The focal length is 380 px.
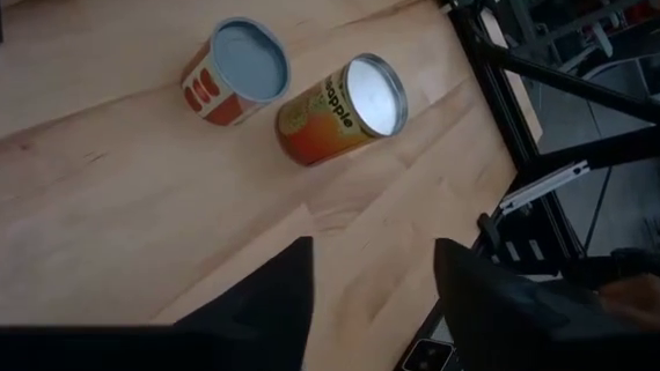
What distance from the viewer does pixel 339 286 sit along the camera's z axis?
355 millimetres

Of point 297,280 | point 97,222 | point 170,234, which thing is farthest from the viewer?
point 170,234

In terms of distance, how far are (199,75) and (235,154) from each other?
70mm

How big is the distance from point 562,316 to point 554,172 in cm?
62.9

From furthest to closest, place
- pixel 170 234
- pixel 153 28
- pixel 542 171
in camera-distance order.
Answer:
pixel 542 171, pixel 153 28, pixel 170 234

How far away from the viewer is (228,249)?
293mm

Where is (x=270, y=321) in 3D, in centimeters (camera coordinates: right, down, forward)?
(-1.0, 2.3, 6.2)

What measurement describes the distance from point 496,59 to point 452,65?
0.081 meters

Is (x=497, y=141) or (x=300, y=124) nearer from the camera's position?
(x=300, y=124)

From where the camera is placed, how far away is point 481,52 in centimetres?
60.8

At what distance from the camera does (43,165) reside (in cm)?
23.0

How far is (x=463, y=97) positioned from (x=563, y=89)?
147 mm

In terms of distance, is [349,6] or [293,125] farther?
[349,6]

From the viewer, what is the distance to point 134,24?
11.07 inches

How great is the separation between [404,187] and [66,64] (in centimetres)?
33.6

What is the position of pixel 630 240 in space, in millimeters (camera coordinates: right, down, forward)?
(3498, 646, 4167)

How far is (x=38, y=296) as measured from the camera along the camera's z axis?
0.710 ft

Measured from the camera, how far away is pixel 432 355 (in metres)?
0.364

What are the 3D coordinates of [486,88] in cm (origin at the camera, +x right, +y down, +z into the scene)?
(26.7, -16.5, 62.7)

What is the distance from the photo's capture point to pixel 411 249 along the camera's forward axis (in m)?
0.431

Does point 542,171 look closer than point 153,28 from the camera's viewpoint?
No

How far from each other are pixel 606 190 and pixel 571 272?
413.1 centimetres

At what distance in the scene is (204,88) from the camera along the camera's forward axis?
0.883ft
